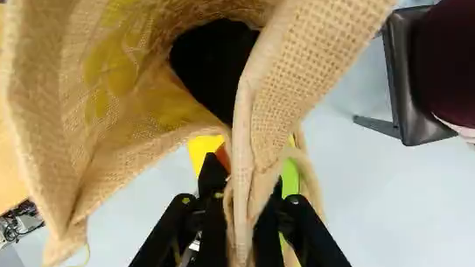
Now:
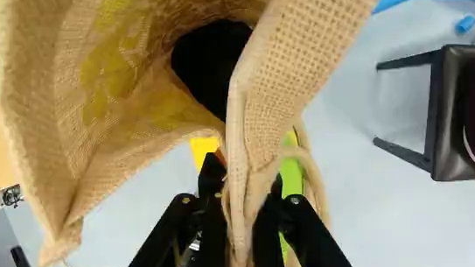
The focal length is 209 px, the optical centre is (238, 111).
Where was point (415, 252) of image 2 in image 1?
[416, 222]
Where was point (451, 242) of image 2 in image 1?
[451, 206]
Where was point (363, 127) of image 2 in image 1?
[340, 106]
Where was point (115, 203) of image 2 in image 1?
[115, 223]
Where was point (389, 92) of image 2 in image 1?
[360, 68]
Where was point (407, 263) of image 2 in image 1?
[410, 234]
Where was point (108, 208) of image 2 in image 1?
[110, 230]
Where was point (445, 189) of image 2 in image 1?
[434, 154]
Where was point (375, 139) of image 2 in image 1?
[355, 117]
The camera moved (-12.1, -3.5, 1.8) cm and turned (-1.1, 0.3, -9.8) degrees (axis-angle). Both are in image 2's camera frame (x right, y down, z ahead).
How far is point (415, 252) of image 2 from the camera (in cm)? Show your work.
Match in image 1: (416, 222)
Lens distortion: too large to triangulate
Depth by eye ≈ 112.6 cm
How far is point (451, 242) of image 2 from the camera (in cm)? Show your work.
Match in image 1: (451, 206)
Lens distortion: too large to triangulate
Depth by eye ≈ 108.9 cm
